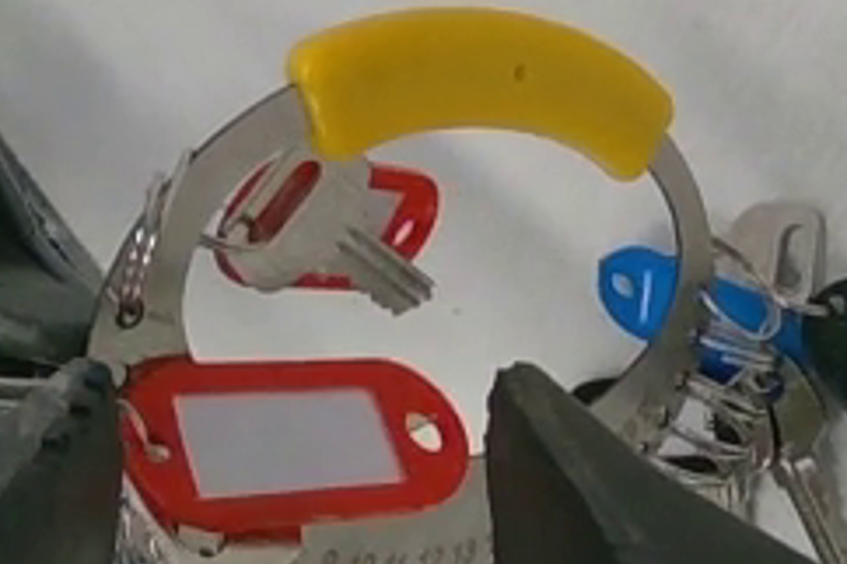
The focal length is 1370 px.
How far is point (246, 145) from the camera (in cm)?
17.1
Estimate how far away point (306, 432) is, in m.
0.174
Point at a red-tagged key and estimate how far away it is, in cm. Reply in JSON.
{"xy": [267, 201], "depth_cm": 18.0}
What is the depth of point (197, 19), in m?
0.421
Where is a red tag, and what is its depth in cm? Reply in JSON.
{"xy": [236, 446], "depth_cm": 16.7}
